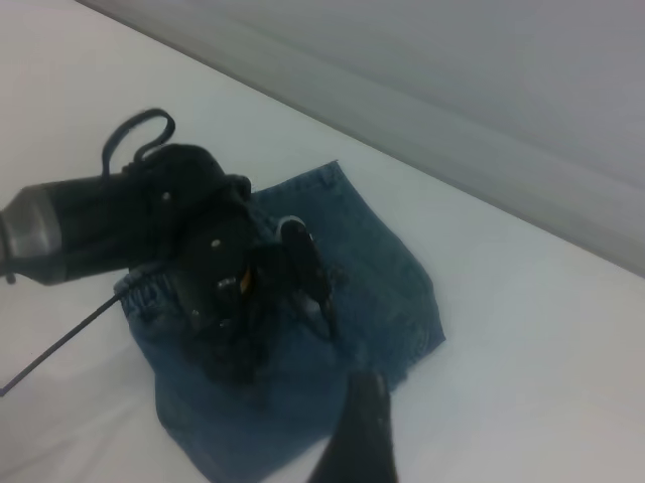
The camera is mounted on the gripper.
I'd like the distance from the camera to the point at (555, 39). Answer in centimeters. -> 55.1
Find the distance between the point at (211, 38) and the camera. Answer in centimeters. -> 81.8
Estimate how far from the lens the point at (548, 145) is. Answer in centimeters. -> 67.2
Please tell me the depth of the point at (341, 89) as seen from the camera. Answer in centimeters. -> 76.3
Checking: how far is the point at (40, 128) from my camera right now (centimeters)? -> 76.2
